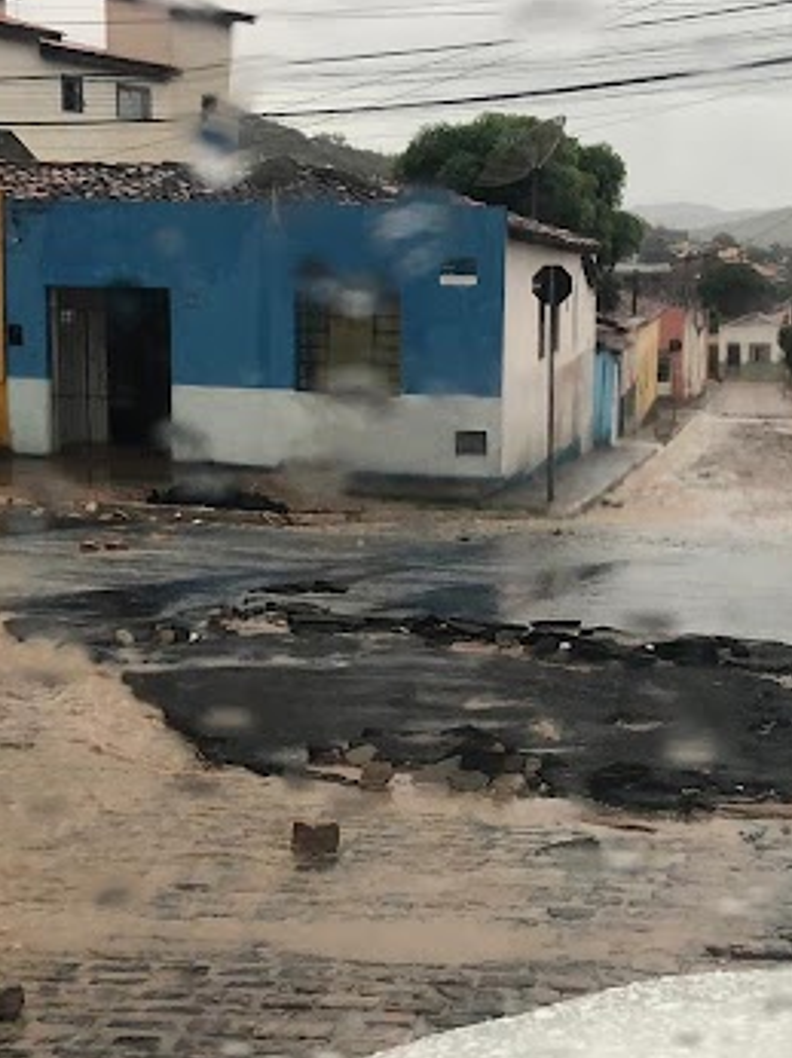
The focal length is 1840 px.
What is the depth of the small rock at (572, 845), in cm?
810.9
